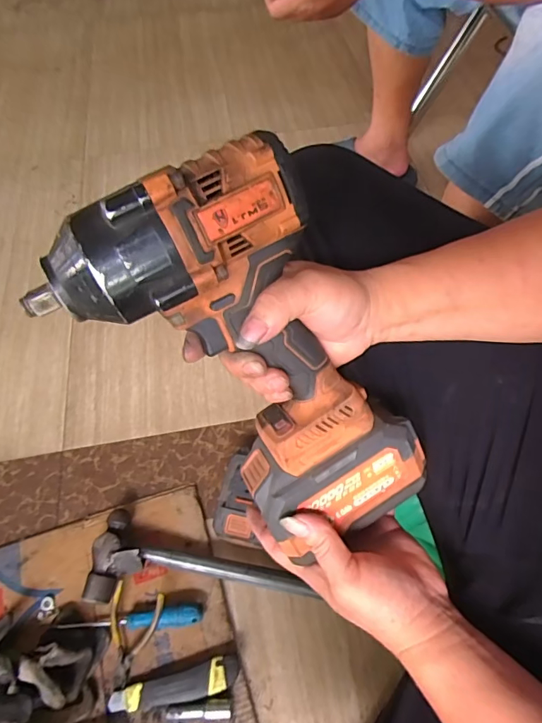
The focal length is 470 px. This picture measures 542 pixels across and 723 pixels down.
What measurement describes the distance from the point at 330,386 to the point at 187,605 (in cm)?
44.4

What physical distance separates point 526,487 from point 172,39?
4.901ft

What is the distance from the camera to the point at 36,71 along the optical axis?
1.419 m

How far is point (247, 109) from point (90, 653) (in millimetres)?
1240

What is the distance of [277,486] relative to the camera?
32.4 cm

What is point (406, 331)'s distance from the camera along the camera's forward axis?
1.128ft

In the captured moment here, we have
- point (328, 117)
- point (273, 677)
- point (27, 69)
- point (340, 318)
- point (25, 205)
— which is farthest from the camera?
point (27, 69)

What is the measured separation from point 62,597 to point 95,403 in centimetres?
30.3

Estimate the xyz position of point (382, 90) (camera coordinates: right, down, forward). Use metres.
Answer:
(0.216, -0.525, 0.906)

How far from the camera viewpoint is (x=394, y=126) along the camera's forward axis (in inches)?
38.42

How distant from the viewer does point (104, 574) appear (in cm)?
62.8

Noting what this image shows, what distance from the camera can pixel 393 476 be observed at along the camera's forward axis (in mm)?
344

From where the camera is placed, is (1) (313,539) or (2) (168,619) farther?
(2) (168,619)

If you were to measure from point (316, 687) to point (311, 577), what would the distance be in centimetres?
35.7

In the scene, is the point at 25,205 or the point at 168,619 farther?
the point at 25,205

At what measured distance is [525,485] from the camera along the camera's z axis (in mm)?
347

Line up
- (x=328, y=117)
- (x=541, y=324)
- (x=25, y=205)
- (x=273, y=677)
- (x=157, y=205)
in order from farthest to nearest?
(x=328, y=117), (x=25, y=205), (x=273, y=677), (x=541, y=324), (x=157, y=205)

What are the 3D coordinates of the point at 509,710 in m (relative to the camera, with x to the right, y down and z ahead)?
(0.132, 0.193, 0.259)

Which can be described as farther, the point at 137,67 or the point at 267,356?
the point at 137,67

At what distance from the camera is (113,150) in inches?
46.85

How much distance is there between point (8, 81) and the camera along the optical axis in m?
1.384

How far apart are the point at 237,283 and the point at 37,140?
4.137ft

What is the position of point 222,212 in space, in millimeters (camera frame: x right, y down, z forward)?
(-26, -81, 253)
